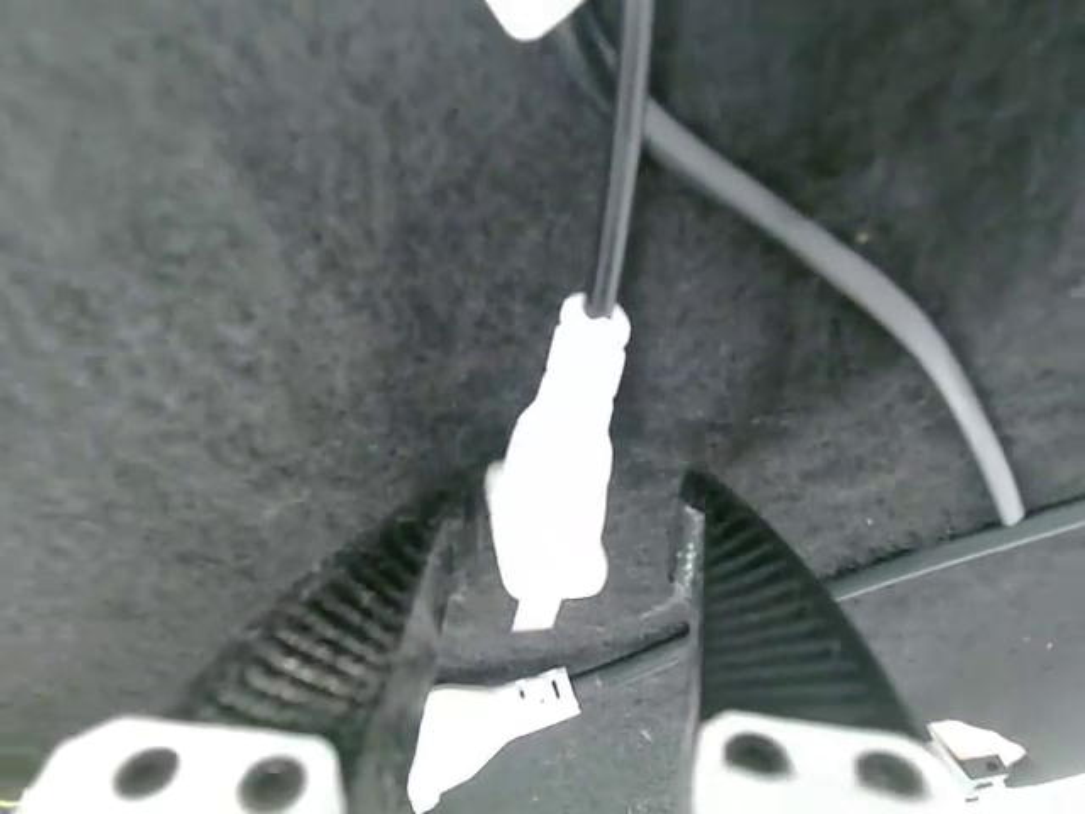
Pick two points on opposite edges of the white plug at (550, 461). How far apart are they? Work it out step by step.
Actual size ≈ 1.6 cm
Edges: (505, 457), (610, 468)
Size in pixels = √((610 - 505)² + (468 - 457)²) = 106 px
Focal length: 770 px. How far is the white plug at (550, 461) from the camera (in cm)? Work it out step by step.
Depth = focal length · actual size / size in pixels = 770 · 1.6 / 106 = 11.6 cm
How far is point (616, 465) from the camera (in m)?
0.120
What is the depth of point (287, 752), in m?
0.075
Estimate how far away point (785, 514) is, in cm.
13.6
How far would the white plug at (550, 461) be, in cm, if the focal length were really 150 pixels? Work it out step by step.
Depth = focal length · actual size / size in pixels = 150 · 1.6 / 106 = 2.3 cm
